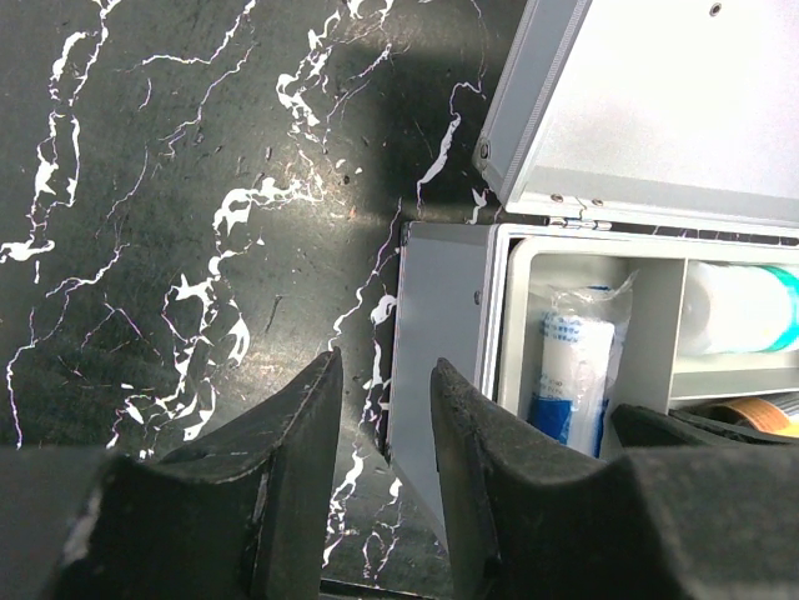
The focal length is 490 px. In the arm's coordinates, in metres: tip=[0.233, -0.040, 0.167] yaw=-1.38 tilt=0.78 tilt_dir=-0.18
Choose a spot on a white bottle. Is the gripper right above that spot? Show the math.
White bottle: pixel (739, 309)
Spot straight below the gripper: (303, 297)
Gap right in the image ~ 0.173 m
Gap up in the image ~ 0.006 m (as if seen from straight overhead; perspective puts the point's pixel below the landing spot)
Image right, in the arm's axes = (cos(yaw), sin(yaw)) = (cos(-1.38), sin(-1.38)) = (0.190, -0.982)
Image up, in the arm's axes = (-sin(yaw), cos(yaw)) = (0.982, 0.190)
Move = gap right * image right + gap up * image up = 0.173 * (0.190, -0.982) + 0.006 * (0.982, 0.190) = (0.039, -0.169) m
Target = tip + move = (0.233, -0.040) + (0.039, -0.169) = (0.272, -0.209) m
Distance to move = sqrt(0.039**2 + (-0.169)**2) = 0.173 m
Lined up (within 0.02 m)? 0.173 >= 0.02, so no
